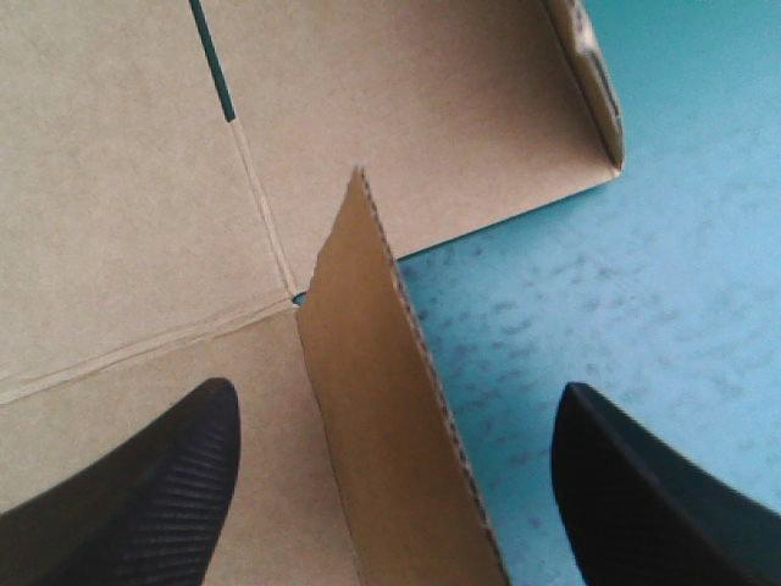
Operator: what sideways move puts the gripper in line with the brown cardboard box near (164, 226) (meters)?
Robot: 0.074 m to the left
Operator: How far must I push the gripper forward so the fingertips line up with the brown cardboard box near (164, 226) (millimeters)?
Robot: Approximately 84 mm
